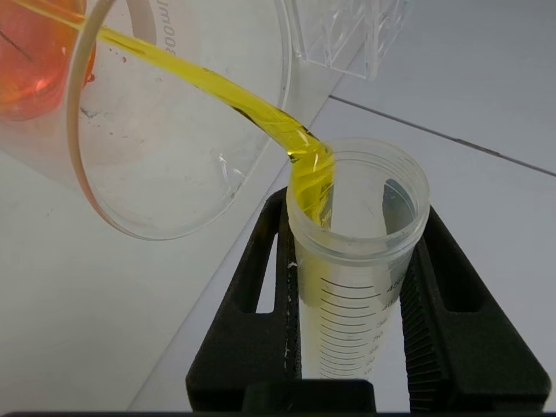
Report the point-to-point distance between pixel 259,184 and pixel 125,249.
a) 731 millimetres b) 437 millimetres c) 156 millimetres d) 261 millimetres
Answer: c) 156 millimetres
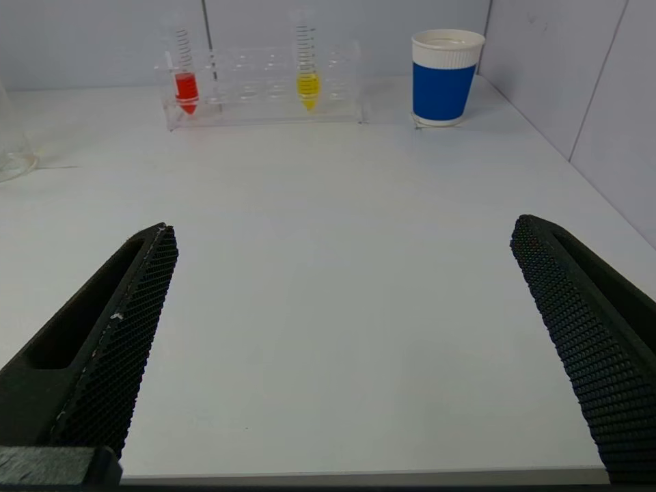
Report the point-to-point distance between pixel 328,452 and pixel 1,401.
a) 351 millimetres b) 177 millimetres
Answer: b) 177 millimetres
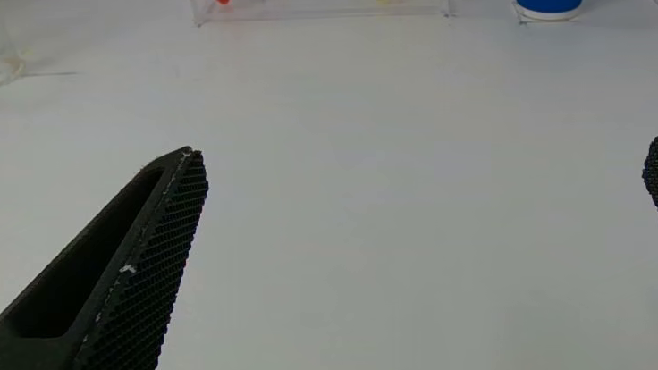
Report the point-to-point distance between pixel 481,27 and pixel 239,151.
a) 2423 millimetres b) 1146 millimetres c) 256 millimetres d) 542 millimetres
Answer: c) 256 millimetres
